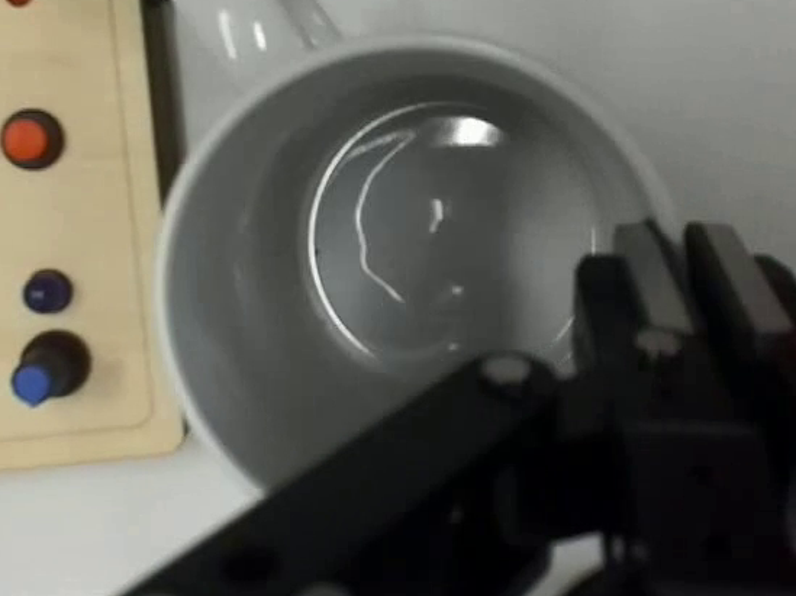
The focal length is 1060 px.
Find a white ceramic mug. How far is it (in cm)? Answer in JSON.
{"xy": [408, 180], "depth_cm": 22.5}
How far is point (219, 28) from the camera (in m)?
0.209
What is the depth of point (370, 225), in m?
0.224
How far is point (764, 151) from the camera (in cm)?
28.4
